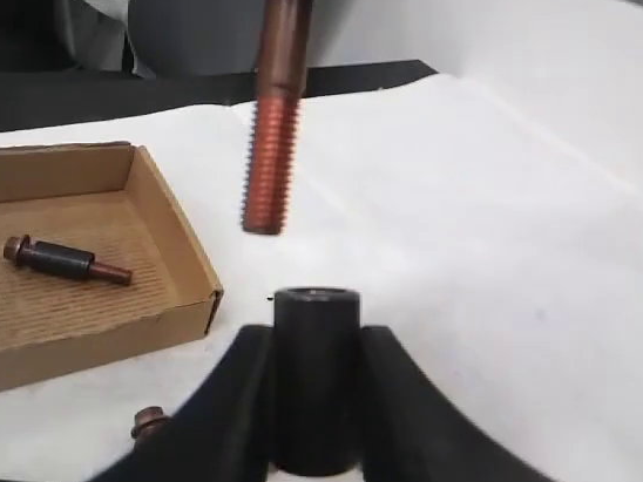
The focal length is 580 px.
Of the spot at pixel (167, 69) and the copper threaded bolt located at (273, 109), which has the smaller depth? copper threaded bolt located at (273, 109)
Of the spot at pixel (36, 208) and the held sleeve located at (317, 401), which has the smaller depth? held sleeve located at (317, 401)
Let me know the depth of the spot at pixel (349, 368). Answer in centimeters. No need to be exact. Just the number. 11
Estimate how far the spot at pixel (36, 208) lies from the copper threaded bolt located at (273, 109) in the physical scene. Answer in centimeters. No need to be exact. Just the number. 35
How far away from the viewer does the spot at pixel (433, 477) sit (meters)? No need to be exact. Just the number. 0.07
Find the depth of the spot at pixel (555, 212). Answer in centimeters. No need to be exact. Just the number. 60
